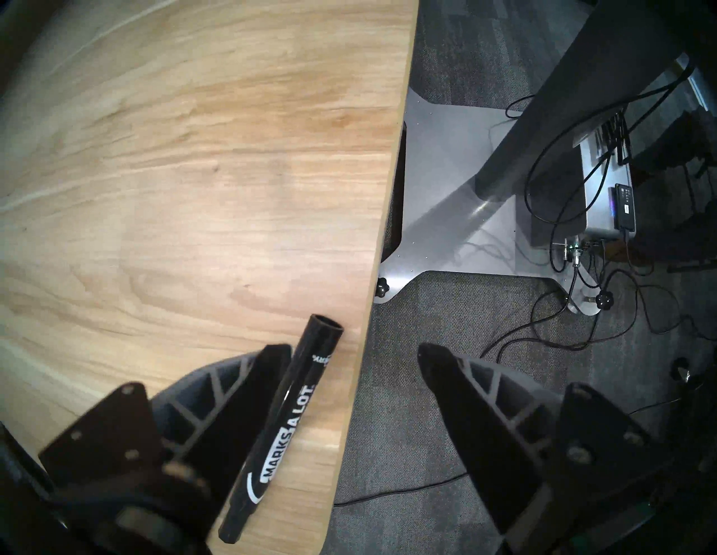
(1) Do you think the black marker at (283, 427) or the silver base plate at (438, 162) is closer to the camera? Tell me briefly.
Solution: The black marker is nearer the lens.
(2) Next: the spot at pixel (395, 511) or the spot at pixel (295, 155), which is closer to the camera? Tell me briefly.
Solution: The closer one is the spot at pixel (295, 155).
(3) How far does the spot at pixel (259, 18) lie from the point of view of this shot? Tell me briefly.
Solution: Approximately 170mm.
(4) 70mm — is the wooden table at (163, 162) closer than that to the camera?
Solution: Nope
(5) Depth reading at the spot at pixel (235, 427)? Tell me briefly.
Solution: Roughly 80mm.
(6) In this picture, how far from the camera is the spot at pixel (256, 272)? Tell me briefly.
Solution: Approximately 158mm.
